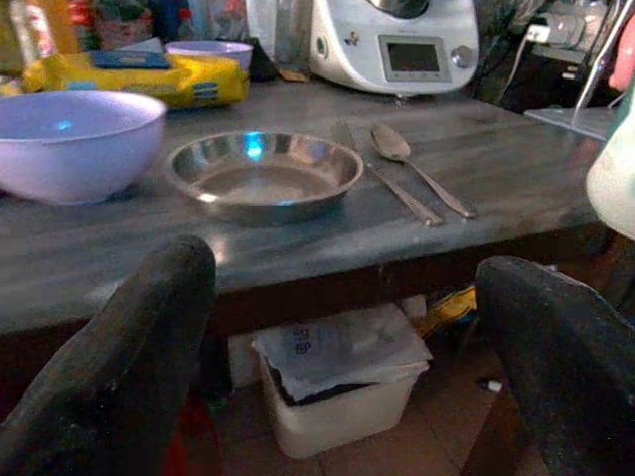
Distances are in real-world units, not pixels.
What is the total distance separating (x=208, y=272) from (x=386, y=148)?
0.378 metres

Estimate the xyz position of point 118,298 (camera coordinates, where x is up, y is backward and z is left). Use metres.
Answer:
(-0.011, -0.072, 0.035)

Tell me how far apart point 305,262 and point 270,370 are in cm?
54.6

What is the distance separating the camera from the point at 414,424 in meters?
0.957

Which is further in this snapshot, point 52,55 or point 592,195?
point 52,55

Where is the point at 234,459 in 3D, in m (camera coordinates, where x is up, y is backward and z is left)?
(-0.470, -0.865, 0.175)

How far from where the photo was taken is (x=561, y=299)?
0.074 metres

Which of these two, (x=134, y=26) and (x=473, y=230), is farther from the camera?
(x=134, y=26)

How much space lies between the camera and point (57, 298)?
0.233 metres

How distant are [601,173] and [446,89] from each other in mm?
509

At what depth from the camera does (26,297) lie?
0.233 meters

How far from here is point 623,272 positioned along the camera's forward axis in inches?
19.35

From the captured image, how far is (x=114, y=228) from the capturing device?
293mm

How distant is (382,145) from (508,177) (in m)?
0.135

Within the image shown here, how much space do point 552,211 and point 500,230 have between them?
66 millimetres

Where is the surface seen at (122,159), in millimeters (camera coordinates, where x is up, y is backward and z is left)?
(56, -293, 140)

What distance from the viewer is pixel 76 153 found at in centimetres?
27.1

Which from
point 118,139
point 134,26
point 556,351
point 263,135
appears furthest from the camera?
point 134,26

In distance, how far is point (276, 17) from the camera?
766mm

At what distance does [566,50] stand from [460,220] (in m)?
0.677

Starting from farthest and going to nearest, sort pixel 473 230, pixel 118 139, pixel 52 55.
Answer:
pixel 52 55
pixel 473 230
pixel 118 139

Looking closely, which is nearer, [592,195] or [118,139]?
[592,195]

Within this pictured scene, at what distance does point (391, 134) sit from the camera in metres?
0.459
